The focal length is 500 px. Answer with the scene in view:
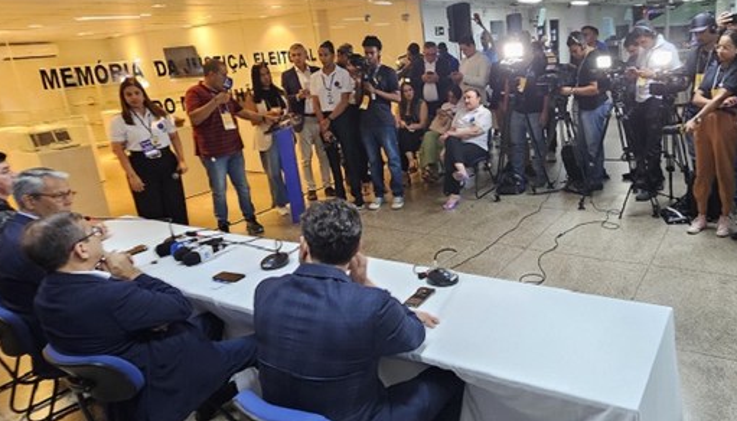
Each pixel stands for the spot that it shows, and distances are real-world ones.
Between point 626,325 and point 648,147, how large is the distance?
10.8 ft

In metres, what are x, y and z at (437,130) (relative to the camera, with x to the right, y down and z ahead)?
(0.81, -0.92, 5.67)

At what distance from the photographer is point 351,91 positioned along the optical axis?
201 inches

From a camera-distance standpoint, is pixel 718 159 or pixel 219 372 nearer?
pixel 219 372

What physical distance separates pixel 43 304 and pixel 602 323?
1839 millimetres

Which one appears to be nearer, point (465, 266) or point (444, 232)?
point (465, 266)

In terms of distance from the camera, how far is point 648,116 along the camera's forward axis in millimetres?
4265

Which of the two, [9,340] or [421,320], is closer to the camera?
[421,320]

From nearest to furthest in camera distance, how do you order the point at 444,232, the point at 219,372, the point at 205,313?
1. the point at 219,372
2. the point at 205,313
3. the point at 444,232

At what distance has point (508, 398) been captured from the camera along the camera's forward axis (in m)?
1.58

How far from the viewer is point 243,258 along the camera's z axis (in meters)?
2.64

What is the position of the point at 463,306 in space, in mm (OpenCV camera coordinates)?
(358, 355, 1859)

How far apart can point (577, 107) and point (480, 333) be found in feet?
12.8

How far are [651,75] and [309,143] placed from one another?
11.6 ft

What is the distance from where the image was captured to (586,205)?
4.61 metres

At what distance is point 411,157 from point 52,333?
5.17 m

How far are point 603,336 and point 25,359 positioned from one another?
11.6ft

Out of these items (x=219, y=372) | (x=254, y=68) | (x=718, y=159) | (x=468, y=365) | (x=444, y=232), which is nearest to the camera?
(x=468, y=365)

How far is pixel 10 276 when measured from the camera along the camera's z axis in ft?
7.39

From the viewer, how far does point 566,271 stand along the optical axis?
3395 millimetres

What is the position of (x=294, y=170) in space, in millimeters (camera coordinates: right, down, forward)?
(-731, -410, 5176)

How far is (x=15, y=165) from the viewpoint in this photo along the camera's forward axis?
234 inches

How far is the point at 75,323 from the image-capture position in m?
1.75
